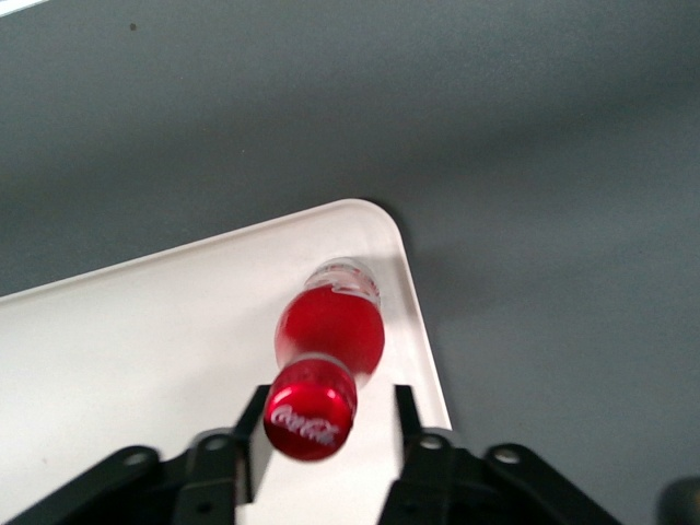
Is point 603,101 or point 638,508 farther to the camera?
point 638,508

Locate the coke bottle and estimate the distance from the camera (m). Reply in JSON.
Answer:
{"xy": [311, 421], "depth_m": 0.124}

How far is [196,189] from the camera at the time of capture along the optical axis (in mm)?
292

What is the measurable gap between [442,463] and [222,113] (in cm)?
26.4

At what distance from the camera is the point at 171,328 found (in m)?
0.303

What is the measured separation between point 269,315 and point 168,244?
8.7 cm

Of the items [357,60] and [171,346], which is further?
[171,346]

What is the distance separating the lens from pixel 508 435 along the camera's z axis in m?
0.317

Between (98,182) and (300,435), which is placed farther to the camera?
(98,182)

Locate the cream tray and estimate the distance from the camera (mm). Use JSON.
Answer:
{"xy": [164, 328], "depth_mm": 303}

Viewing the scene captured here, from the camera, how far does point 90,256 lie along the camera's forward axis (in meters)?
0.297

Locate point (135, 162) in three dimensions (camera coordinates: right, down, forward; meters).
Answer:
(-0.152, -0.069, 0.289)

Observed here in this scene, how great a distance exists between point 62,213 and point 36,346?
0.100 metres

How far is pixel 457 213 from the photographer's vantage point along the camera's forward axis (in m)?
0.295

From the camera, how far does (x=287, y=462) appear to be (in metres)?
0.316

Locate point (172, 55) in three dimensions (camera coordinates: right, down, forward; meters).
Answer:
(-0.123, -0.140, 0.280)

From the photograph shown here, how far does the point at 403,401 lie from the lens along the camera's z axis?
5.23 inches

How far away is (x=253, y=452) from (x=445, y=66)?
10.36 inches

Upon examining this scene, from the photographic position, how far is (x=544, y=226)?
0.974 feet
